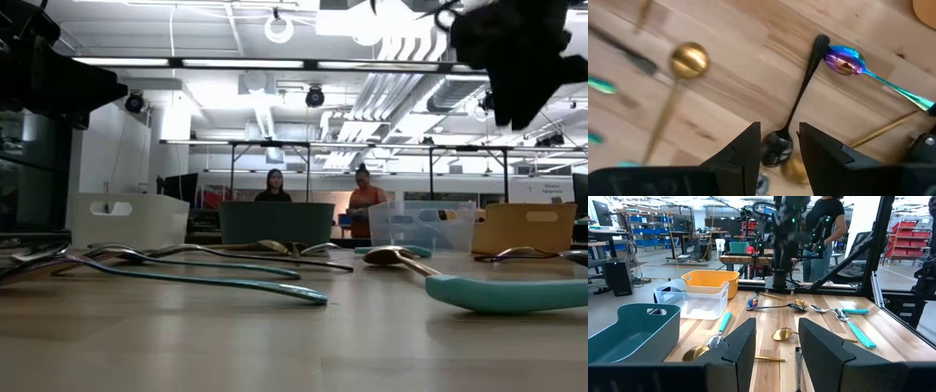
What's the horizontal offset of the black spoon seen at (797, 103) from the tool tip in this view? Round it.
=> Right 3 centimetres
Looking at the image, is the gold spoon bowl seen at (795, 170) situated on the gripper's left or right?
=> Right
Need to align with the iridescent spoon seen at (843, 60): what's my horizontal and vertical correction? Round it.
=> Right 9 centimetres; up 2 centimetres
How far is the black spoon seen at (797, 103) beyond where the jaws currently end, along the gripper axis? Round it.
=> 13 centimetres
Along the gripper frame's vertical axis, how far is the gold spoon bowl seen at (795, 170) from where the gripper points? Round it.
=> Down 13 centimetres
